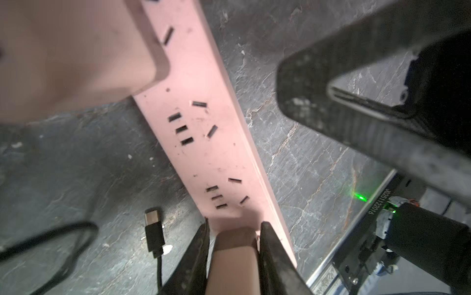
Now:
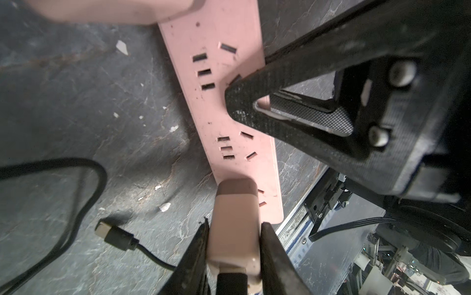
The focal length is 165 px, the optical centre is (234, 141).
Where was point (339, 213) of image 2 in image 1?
[385, 280]
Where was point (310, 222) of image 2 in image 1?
[344, 288]
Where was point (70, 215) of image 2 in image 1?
[78, 249]
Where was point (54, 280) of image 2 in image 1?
out of view
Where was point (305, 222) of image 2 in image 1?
[337, 288]
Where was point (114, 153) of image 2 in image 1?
[124, 191]
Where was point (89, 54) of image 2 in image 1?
[114, 109]
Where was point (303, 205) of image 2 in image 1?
[331, 264]
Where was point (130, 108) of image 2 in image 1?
[142, 151]
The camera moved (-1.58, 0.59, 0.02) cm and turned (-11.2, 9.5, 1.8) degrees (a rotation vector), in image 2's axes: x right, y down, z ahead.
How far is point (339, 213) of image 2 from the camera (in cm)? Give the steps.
Same point in image 1: (385, 280)
Lens distortion: small, but non-square pixels can throw off triangulation
Depth by eye: about 33.5 cm
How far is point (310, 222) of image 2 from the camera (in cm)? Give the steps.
Same point in image 1: (344, 288)
Lens distortion: small, but non-square pixels can throw off triangulation
Depth by eye: about 26.7 cm
